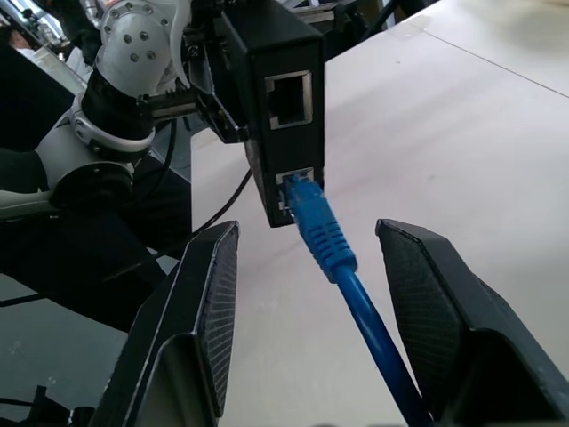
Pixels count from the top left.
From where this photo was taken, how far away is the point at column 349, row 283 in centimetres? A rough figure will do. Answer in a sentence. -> From where the picture was taken, the point at column 349, row 283 is about 8 cm away.
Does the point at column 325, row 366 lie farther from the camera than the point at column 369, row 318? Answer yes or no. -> yes
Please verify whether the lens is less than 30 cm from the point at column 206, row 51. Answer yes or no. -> yes
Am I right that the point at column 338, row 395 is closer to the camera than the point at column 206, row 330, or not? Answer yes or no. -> no
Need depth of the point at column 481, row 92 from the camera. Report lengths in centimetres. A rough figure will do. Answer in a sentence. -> The camera sees the point at column 481, row 92 at a depth of 35 cm.
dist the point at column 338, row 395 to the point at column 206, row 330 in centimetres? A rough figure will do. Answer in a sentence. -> The actual distance between the point at column 338, row 395 and the point at column 206, row 330 is close to 18 cm.
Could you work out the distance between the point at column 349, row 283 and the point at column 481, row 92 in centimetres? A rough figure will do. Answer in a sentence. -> Going straight from the point at column 349, row 283 to the point at column 481, row 92 covers 36 cm.
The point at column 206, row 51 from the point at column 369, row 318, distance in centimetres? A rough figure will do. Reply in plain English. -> Straight-line distance, the point at column 206, row 51 to the point at column 369, row 318: 13 cm.
